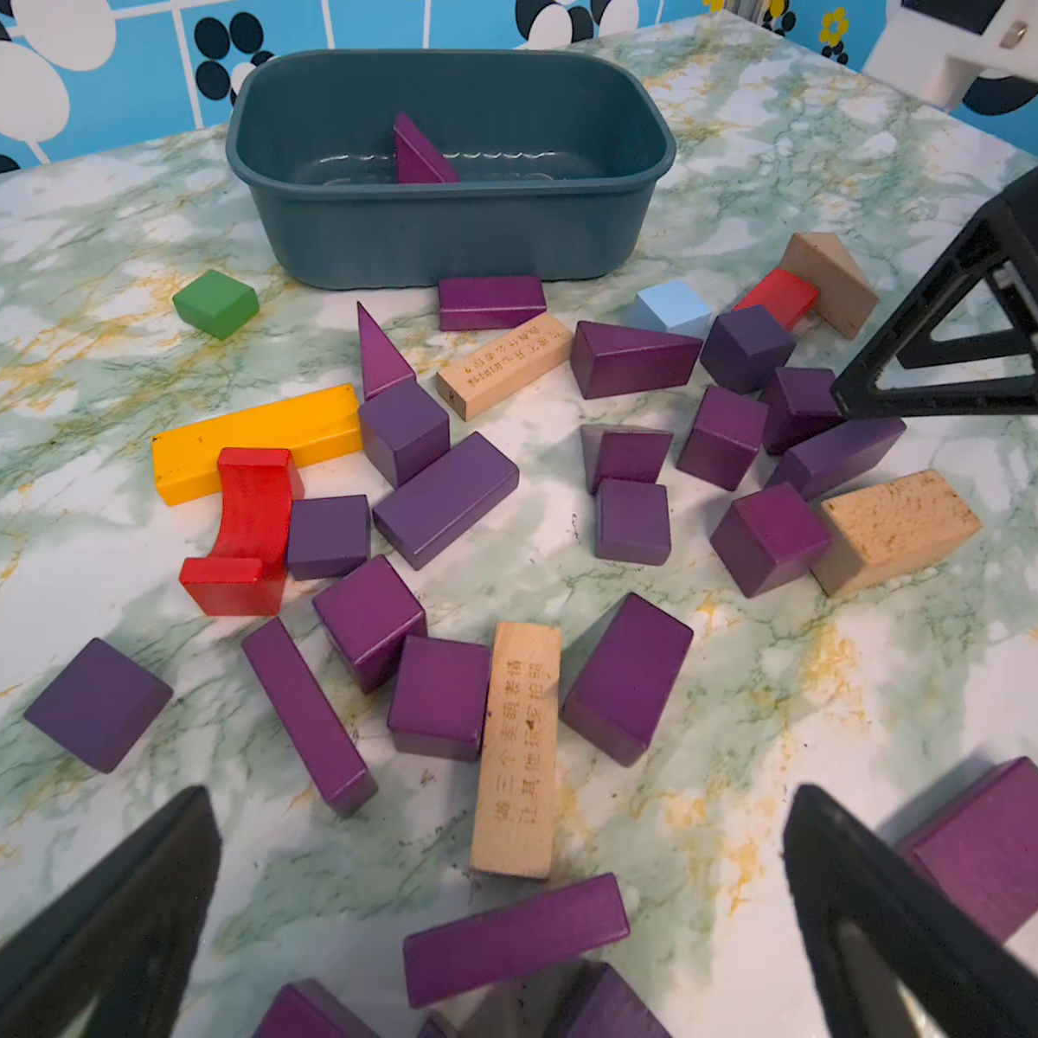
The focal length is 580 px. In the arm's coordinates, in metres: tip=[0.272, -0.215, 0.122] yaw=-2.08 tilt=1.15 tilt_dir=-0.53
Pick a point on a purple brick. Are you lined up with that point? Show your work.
Purple brick: at (515, 936)
Where the gripper would land if lowered vertically: (471, 897)
Offset right in the picture ≈ 0.011 m
Offset up in the picture ≈ -0.011 m
Picture right, in the arm's axes = (cos(yaw), sin(yaw)) = (cos(-2.08), sin(-2.08)) = (-0.487, -0.873)
Picture up, in the arm's axes = (-sin(yaw), cos(yaw)) = (0.873, -0.487)
Move = offset right · picture right + offset up · picture up = 0.011 · (-0.487, -0.873) + (-0.011) · (0.873, -0.487) = (-0.015, -0.004) m
Target = tip + move = (0.272, -0.215) + (-0.015, -0.004) = (0.257, -0.219) m
Distance to move = √((-0.015)² + (-0.004)²) = 0.016 m
Lined up (within 0.02 m)? 0.016 < 0.02, so yes
